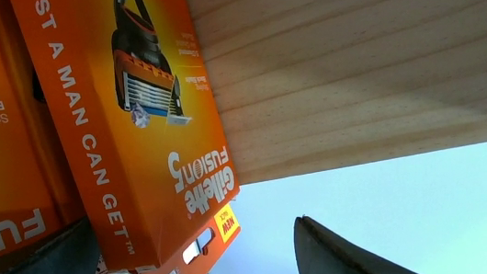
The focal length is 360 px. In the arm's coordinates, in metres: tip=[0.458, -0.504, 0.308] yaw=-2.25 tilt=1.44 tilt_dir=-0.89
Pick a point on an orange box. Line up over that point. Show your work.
Orange box: at (0, 190)
Spot straight below the gripper: (184, 221)
Error right in the picture ≈ -0.060 m
Error up in the picture ≈ 0.000 m
Picture right, in the arm's axes = (cos(yaw), sin(yaw)) = (cos(-2.25), sin(-2.25)) = (-0.628, -0.778)
Picture up, in the arm's axes = (-sin(yaw), cos(yaw)) = (0.778, -0.628)
Move = error right × picture right + error up × picture up = -0.060 × (-0.628, -0.778) + 0.000 × (0.778, -0.628) = (0.038, 0.047) m
Goal = tip + move = (0.458, -0.504) + (0.038, 0.047) = (0.496, -0.457) m
Distance to move = √(0.038² + 0.047²) = 0.060 m
Lined up before the move (within 0.02 m)? 0.060 ≥ 0.02, so no
